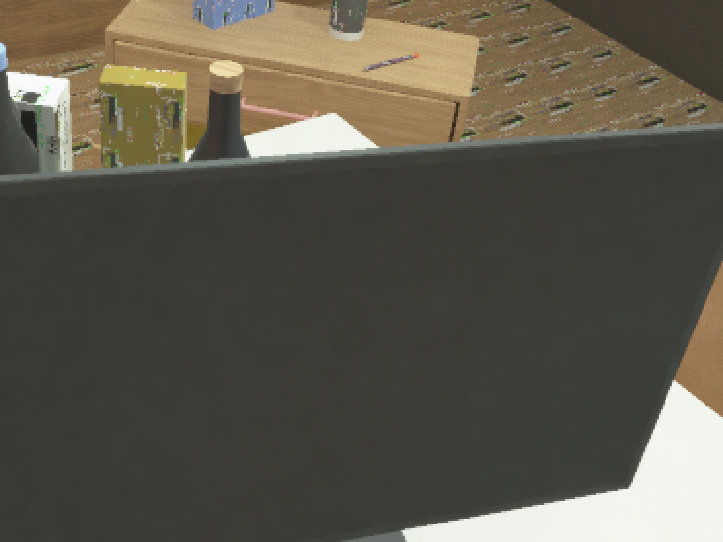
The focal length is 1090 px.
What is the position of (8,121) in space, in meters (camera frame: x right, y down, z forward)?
(-0.325, -0.137, 0.998)

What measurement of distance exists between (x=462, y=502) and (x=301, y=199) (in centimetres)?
34.6

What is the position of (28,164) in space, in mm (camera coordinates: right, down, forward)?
(-314, -100, 1019)

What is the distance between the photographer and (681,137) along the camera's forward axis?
0.70m

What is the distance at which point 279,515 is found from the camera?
80.7cm

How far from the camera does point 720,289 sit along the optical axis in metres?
2.07

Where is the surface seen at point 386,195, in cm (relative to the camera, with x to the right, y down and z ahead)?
(1.5, -4.5, 65.3)

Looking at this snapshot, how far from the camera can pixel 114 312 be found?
25.23 inches

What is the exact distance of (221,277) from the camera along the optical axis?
65.1 centimetres

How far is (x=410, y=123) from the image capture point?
2027mm

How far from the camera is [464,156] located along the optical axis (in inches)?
25.77

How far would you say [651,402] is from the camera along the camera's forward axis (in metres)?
0.87

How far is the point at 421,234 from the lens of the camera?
26.82 inches

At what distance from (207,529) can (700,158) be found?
1.409 feet

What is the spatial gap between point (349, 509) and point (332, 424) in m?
0.10
